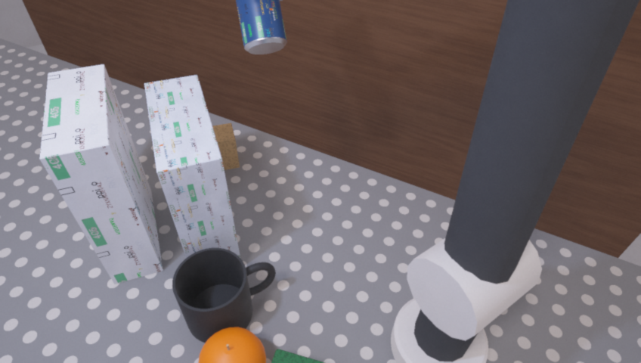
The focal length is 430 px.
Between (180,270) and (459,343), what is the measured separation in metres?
0.319

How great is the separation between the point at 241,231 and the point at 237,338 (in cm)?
20.5

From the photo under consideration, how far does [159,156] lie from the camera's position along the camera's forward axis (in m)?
0.454

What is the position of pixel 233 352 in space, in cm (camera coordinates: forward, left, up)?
(45.2, 9.1, -17.8)

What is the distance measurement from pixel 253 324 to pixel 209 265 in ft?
0.307

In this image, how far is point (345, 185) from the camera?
28.22 inches

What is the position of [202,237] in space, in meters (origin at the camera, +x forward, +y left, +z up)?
(0.531, 0.145, -0.069)

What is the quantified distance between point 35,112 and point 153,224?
42.2 cm

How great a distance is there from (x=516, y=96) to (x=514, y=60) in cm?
2.2

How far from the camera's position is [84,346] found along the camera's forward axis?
1.707 ft

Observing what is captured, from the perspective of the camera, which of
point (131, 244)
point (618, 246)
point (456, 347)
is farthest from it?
point (618, 246)

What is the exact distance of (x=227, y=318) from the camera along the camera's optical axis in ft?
1.614

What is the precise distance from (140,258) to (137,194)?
0.287 ft

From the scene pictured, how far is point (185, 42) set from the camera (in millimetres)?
1144

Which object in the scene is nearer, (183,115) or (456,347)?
(456,347)

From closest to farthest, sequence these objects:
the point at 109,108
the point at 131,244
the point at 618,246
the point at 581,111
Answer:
the point at 581,111 < the point at 109,108 < the point at 131,244 < the point at 618,246

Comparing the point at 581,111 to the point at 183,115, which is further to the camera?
the point at 183,115

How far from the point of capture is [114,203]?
0.485 m

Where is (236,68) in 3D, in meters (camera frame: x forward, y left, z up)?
(1.121, 0.217, 0.291)

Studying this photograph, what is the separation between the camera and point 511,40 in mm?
248

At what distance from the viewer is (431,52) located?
0.851 meters

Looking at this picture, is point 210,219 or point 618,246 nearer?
point 210,219

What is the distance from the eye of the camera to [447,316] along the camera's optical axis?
1.296 feet
